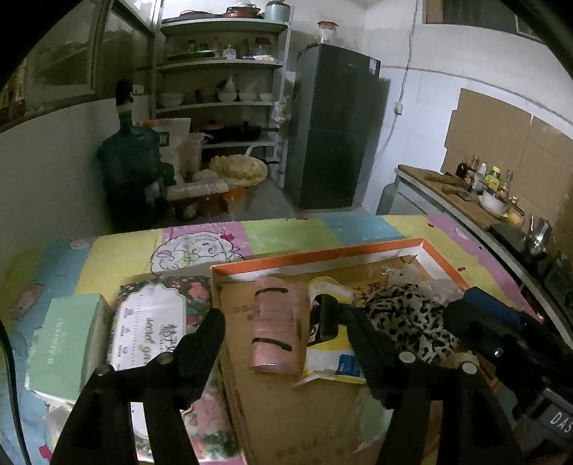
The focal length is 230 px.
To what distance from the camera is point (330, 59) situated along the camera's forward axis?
131.3 centimetres

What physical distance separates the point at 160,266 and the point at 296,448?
0.799 ft

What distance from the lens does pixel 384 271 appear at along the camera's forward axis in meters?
0.27

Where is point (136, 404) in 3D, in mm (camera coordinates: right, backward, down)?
(-85, -80, 93)

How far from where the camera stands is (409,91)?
1400 millimetres

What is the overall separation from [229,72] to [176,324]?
6.701 feet

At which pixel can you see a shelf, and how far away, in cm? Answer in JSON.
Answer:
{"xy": [223, 84], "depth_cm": 153.1}

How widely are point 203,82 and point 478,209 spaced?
6.774 feet

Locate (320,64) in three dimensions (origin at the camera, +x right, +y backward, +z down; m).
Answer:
(0.238, -1.327, -1.236)

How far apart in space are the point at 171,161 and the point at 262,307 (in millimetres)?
1113

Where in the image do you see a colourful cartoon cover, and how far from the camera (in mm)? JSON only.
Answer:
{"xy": [290, 234], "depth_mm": 335}

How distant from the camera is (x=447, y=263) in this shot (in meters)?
0.26

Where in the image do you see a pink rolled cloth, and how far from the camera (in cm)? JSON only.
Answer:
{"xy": [277, 324], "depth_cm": 17.9}

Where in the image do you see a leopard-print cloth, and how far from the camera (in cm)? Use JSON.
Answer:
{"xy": [406, 312], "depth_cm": 15.2}

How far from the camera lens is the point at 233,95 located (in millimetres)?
1492

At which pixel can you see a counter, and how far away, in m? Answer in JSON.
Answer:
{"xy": [476, 211], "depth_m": 0.739}

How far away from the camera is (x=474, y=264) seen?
309 millimetres

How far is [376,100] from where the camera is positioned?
1687mm

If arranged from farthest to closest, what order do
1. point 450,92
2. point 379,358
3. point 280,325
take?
1. point 450,92
2. point 280,325
3. point 379,358

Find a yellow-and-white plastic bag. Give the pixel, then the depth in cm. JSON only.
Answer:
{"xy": [335, 361], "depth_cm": 14.3}

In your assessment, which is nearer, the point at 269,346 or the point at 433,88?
the point at 269,346

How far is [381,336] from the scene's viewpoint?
8.3 cm

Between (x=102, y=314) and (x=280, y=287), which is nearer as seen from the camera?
(x=102, y=314)
